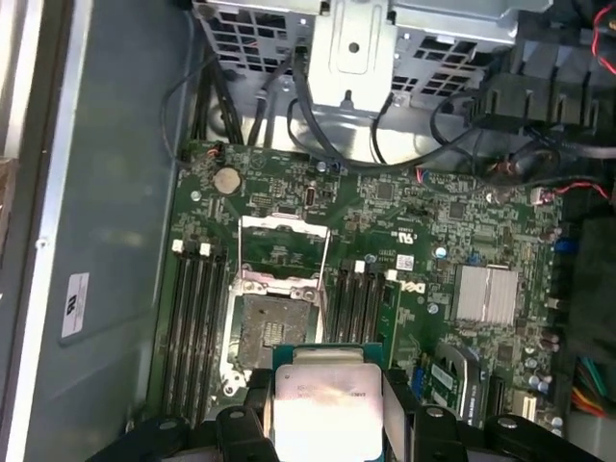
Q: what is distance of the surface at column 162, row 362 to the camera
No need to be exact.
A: about 29 centimetres
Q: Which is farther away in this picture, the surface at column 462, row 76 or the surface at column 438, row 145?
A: the surface at column 438, row 145
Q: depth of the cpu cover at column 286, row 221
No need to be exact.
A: about 25 centimetres
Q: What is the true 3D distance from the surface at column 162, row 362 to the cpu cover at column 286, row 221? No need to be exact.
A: about 15 centimetres
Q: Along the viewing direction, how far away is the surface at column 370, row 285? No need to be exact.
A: about 29 centimetres
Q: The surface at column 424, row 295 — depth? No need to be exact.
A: about 30 centimetres
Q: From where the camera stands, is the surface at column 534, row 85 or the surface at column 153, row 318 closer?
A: the surface at column 534, row 85
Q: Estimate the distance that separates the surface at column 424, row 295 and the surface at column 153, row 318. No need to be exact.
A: about 21 centimetres
